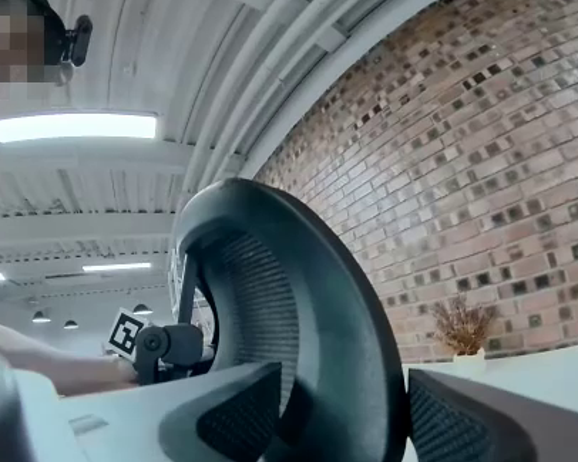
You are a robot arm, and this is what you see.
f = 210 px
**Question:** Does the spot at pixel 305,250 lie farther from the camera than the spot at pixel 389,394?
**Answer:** Yes.

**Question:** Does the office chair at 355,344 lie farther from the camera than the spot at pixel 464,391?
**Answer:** Yes.

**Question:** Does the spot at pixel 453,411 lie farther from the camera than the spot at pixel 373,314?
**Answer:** No.

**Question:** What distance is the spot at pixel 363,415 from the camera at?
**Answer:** 0.063 m.

